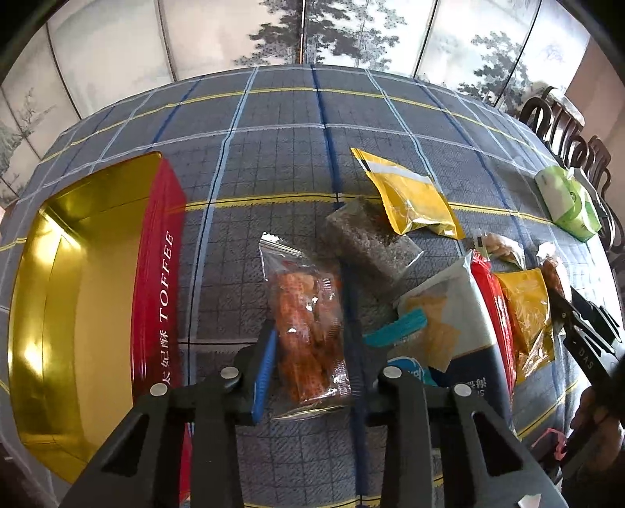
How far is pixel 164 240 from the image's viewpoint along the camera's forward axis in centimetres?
13.2

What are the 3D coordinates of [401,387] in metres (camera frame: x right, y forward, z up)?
(0.030, 0.068, -0.040)

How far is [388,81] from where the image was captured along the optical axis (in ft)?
1.06

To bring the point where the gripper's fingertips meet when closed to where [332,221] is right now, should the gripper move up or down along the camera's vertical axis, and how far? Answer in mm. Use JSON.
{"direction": "up", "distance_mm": 62}

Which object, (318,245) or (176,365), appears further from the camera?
(318,245)

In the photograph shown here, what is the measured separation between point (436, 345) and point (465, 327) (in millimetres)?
20

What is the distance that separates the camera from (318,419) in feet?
0.39

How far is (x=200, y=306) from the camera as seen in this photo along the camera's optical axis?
5.63 inches

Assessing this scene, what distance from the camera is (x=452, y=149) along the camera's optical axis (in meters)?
0.24

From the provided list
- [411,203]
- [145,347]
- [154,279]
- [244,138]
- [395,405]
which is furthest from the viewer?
[244,138]

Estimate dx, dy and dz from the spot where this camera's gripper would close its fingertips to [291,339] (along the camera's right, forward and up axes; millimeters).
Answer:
(-9, -16, -1)

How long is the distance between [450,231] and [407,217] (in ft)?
0.20

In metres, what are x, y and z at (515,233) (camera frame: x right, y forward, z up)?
(0.223, 0.191, 0.035)

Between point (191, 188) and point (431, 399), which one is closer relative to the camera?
point (431, 399)

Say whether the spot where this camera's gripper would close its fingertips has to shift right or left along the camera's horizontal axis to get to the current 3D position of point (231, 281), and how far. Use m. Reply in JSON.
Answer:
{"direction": "left", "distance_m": 0.052}

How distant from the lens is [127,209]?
0.17 meters

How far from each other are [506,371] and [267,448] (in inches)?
5.85

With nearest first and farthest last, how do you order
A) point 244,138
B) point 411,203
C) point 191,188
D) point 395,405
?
point 395,405 < point 411,203 < point 191,188 < point 244,138

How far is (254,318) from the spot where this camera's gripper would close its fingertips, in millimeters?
37

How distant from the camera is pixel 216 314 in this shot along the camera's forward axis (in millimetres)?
141

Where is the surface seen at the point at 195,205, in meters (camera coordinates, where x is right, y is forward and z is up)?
(-0.096, 0.178, 0.049)

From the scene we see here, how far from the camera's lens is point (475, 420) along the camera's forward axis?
51mm

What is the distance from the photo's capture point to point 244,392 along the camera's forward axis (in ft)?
0.23

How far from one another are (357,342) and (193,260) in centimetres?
12.5

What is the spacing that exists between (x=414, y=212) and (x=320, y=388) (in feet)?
0.40

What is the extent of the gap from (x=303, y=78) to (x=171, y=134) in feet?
0.73

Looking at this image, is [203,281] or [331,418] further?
[203,281]
